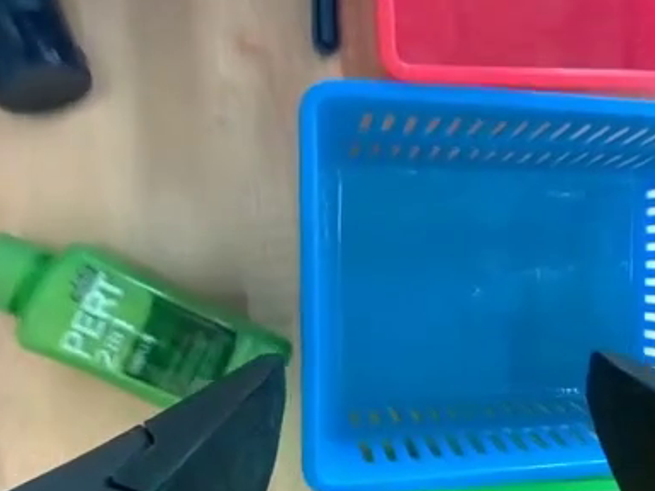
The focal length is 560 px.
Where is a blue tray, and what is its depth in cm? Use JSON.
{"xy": [536, 138], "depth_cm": 18.5}
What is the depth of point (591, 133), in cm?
18.3
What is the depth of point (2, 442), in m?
0.19
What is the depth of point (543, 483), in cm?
16.9
